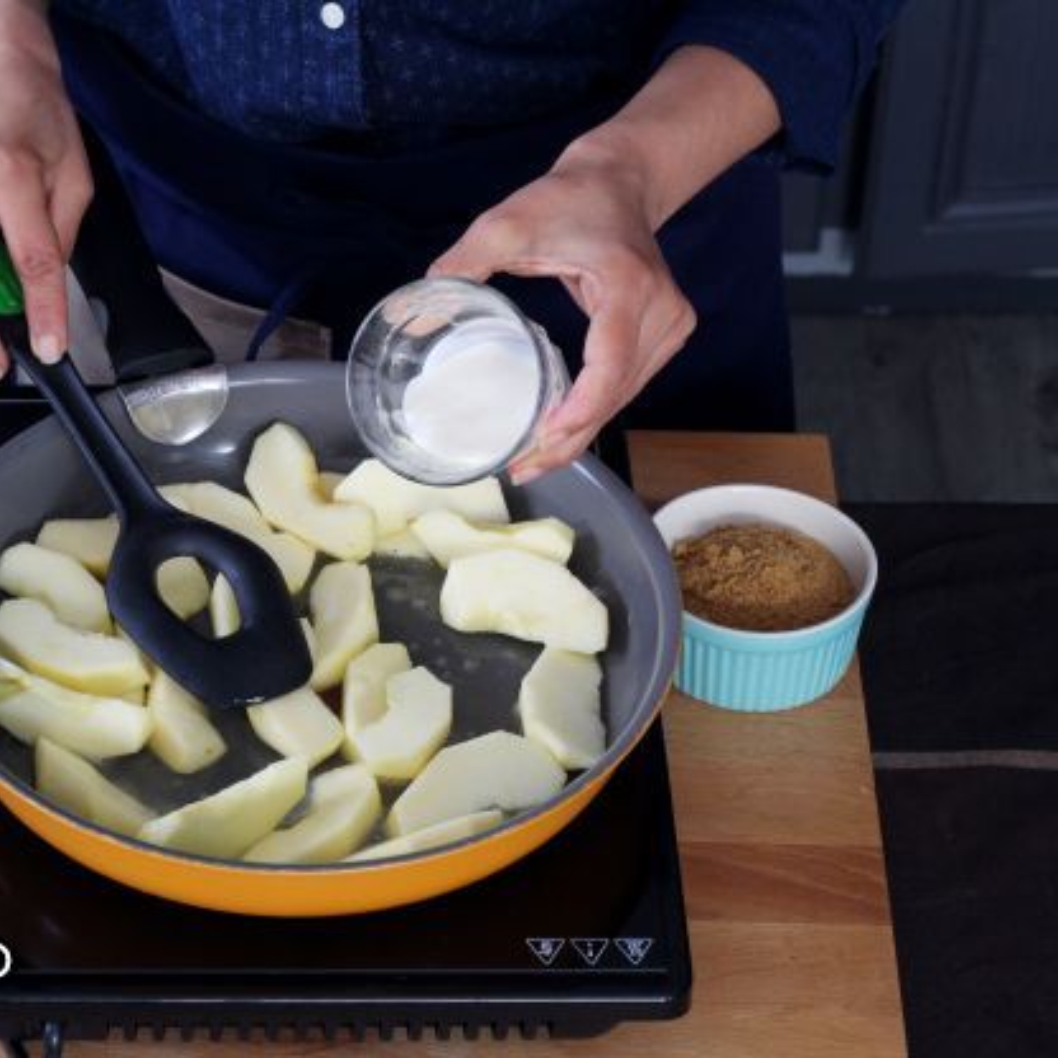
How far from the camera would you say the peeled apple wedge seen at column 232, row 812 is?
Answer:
1057 mm
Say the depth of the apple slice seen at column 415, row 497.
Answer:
1177 mm
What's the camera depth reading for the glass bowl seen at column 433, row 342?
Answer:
1124 mm
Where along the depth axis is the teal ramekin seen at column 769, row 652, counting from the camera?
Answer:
1153 mm
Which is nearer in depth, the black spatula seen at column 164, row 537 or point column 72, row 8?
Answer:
The black spatula seen at column 164, row 537
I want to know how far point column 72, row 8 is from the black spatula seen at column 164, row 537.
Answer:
305 mm
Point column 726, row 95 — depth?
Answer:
1197 mm
